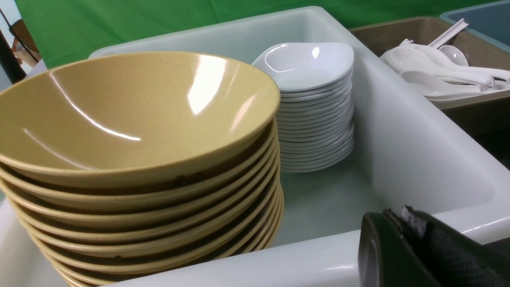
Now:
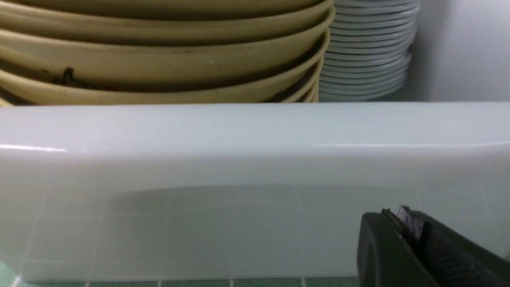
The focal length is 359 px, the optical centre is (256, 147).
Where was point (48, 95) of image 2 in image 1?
[108, 272]
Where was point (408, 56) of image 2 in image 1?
[351, 127]
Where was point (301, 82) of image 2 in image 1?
[264, 208]
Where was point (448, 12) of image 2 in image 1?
[372, 97]
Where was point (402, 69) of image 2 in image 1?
[349, 139]
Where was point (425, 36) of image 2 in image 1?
[361, 110]
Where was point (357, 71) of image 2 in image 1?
[313, 150]
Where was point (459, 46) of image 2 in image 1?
[383, 125]
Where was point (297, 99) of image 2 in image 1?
[264, 219]
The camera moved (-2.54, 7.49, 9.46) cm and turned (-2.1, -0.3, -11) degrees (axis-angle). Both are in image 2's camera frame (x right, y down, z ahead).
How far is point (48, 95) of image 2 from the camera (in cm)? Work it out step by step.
Same point in image 1: (108, 272)
Lens distortion: small
With the camera's turn undone = (108, 272) rotated by (2.1, 0.3, 11) degrees = (92, 227)
Parallax in y = 227 − 95 = 132 px
Pixels from centre = 227 − 147 = 80 px
Depth = (focal length × move down − pixels from centre × move ahead) / parallax = (359 × 7.49 − 80 × 9.46) / 132 = (2688.91 − 756.8) / 132 = 1932.11 / 132 = 14.6 cm
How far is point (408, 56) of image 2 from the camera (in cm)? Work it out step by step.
Same point in image 1: (351, 127)
Lens distortion: small
With the camera's turn undone = (351, 127) rotated by (2.1, 0.3, 11) degrees = (357, 133)
Parallax in y = 133 − 56 = 77 px
Pixels from centre = 133 − 147 = -14 px
Depth = (focal length × move down − pixels from centre × move ahead) / parallax = (359 × 7.49 − (-14) × 9.46) / 77 = (2688.91 − (-132.44)) / 77 = 2821.35 / 77 = 36.6 cm
